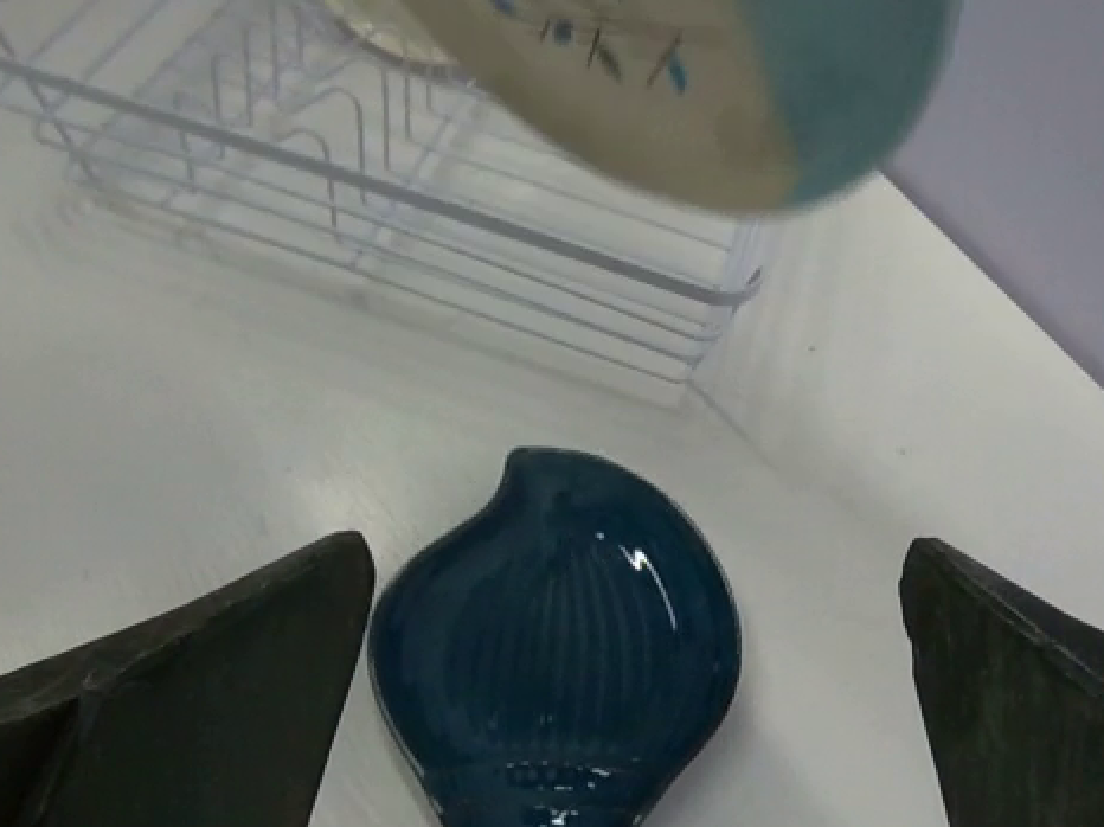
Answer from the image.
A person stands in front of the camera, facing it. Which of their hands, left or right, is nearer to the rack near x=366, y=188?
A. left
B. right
B
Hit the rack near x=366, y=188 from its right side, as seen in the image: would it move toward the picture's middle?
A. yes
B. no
B
